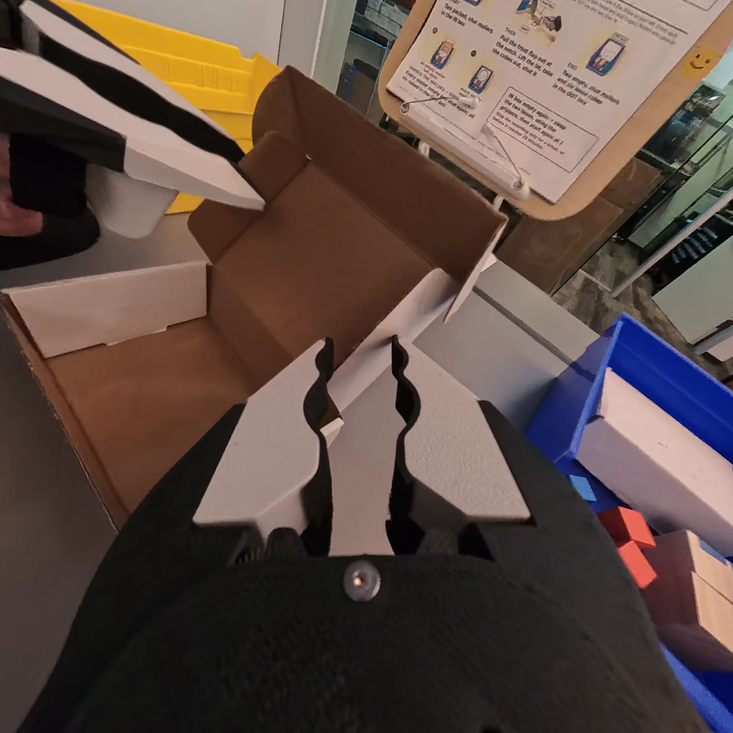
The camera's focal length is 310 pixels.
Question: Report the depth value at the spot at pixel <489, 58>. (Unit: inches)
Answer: 14.9

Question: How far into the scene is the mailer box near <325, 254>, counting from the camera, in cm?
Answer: 19.0

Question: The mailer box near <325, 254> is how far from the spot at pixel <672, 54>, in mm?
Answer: 437

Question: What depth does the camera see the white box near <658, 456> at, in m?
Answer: 0.275

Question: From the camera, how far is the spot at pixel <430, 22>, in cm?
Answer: 39.8

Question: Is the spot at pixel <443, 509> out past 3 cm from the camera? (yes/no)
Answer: Yes.

